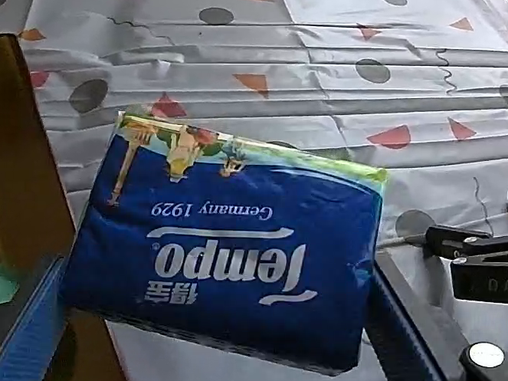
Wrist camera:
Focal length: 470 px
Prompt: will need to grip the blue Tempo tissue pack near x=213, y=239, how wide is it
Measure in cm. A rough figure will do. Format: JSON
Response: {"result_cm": 7}

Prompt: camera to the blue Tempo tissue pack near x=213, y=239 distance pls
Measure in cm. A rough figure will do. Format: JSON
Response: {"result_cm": 11}

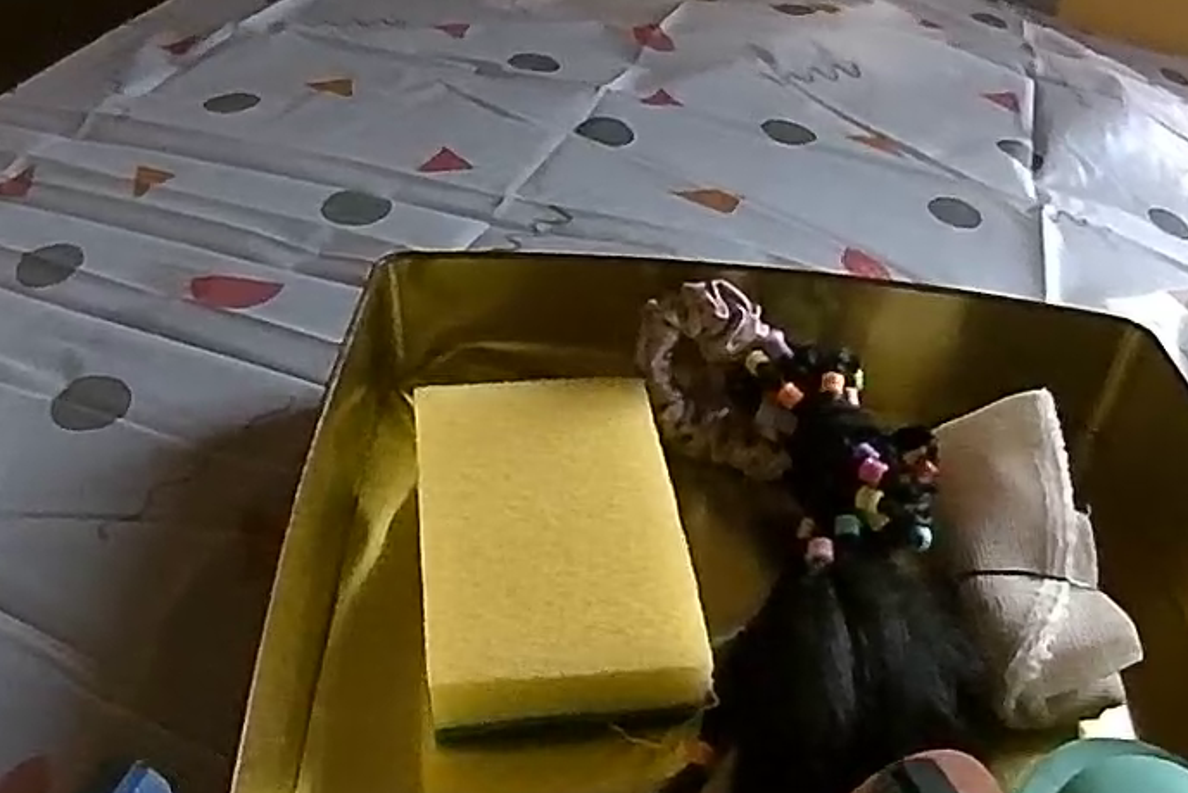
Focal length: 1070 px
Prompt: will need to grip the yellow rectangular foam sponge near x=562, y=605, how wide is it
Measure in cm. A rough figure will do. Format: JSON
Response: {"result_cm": 7}

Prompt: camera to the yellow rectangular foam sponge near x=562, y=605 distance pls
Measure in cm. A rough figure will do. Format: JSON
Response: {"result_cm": 26}

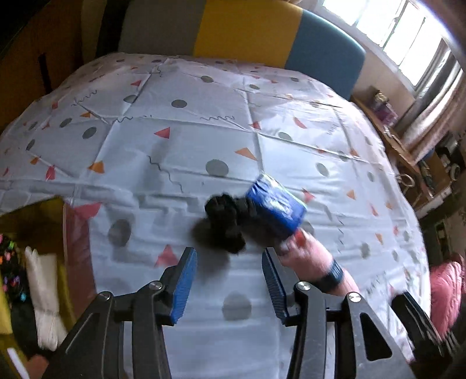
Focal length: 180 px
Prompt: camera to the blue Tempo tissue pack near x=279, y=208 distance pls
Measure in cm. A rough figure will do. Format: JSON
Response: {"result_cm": 20}

